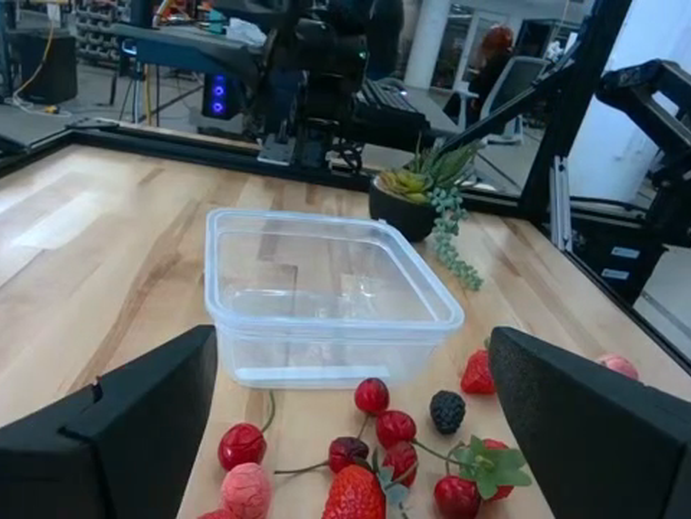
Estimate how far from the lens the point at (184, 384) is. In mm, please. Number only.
83

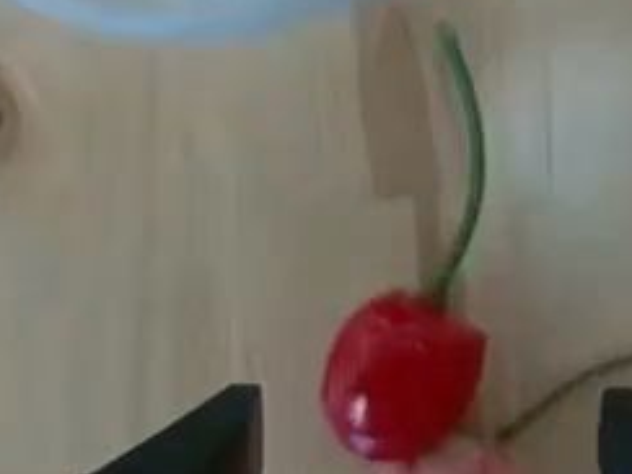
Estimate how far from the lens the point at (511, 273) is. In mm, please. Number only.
141

